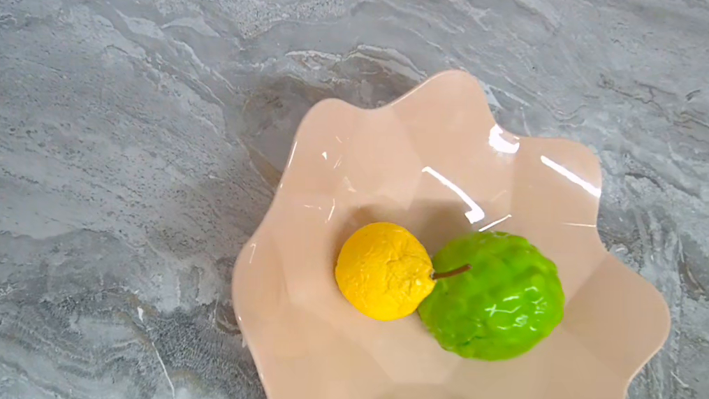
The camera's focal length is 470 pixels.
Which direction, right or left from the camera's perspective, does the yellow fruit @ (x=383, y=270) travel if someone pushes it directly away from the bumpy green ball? left
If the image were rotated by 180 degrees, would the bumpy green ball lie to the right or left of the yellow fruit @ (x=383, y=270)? left
